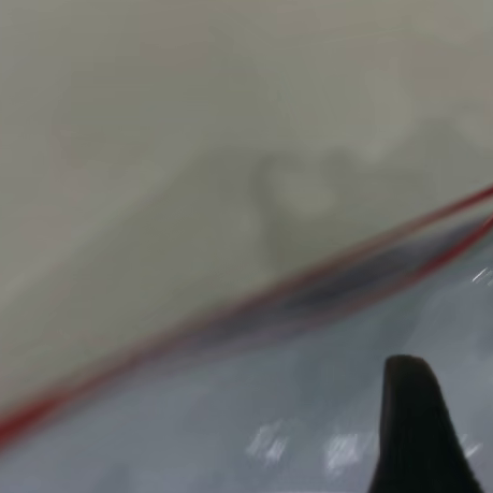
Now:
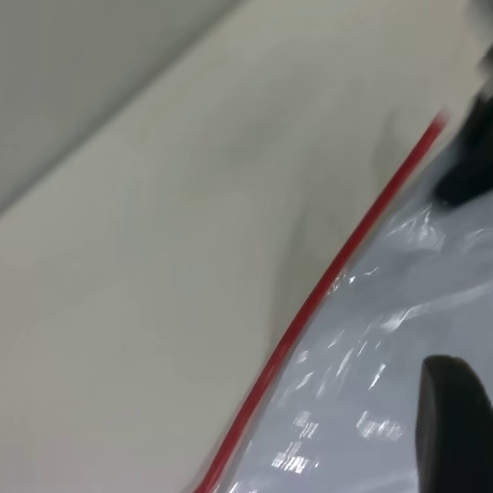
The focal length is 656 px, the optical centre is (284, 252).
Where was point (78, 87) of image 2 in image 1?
out of view
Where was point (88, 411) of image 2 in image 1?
out of view
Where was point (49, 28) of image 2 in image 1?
out of view
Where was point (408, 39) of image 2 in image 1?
out of view
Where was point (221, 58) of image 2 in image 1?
out of view
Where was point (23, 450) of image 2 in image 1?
out of view
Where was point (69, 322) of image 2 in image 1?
out of view
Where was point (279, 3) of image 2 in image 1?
out of view
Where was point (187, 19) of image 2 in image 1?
out of view
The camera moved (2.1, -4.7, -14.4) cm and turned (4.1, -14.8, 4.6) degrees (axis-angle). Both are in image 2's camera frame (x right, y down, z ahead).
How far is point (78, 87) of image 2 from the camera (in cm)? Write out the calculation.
In image 1: out of view, so can't triangulate
Depth ≈ 52.5 cm
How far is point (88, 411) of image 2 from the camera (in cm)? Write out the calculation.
In image 1: out of view, so can't triangulate
Depth ≈ 47.8 cm
